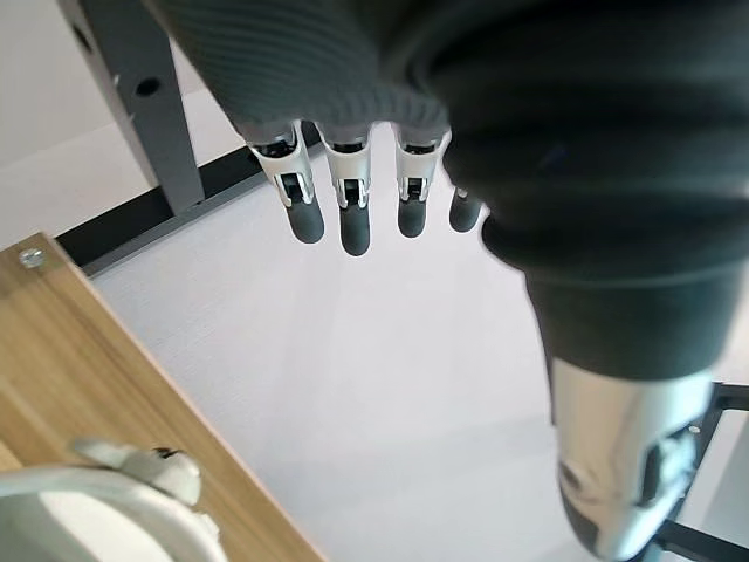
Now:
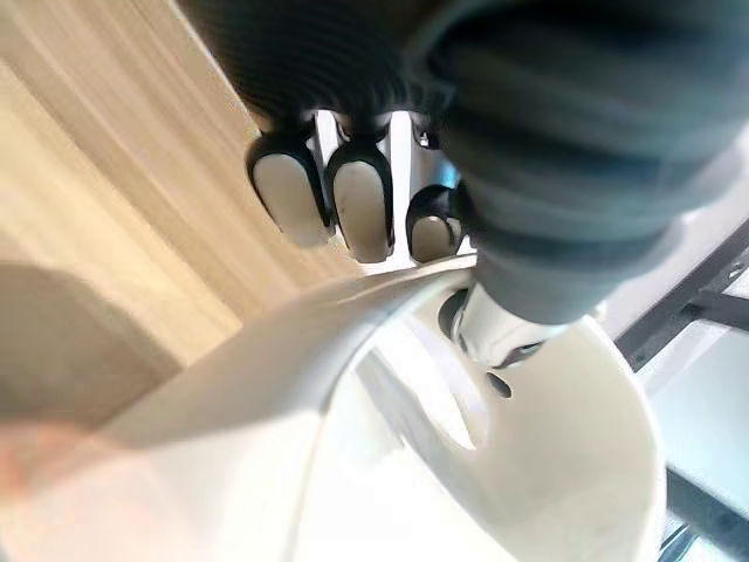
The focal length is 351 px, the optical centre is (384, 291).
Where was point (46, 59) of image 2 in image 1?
out of view
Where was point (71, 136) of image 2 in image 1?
out of view
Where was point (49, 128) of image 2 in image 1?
out of view
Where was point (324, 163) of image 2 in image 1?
moved
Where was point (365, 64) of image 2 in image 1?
on the gripper
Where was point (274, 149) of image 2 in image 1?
moved
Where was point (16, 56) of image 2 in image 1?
out of view
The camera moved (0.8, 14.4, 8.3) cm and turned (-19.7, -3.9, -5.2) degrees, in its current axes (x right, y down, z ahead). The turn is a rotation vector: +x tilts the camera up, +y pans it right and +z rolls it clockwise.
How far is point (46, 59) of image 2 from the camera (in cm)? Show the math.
Match in image 1: out of view, so can't triangulate
Depth ≈ 11.6 cm
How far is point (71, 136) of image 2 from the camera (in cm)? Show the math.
Match in image 1: out of view, so can't triangulate
Depth ≈ 12.2 cm
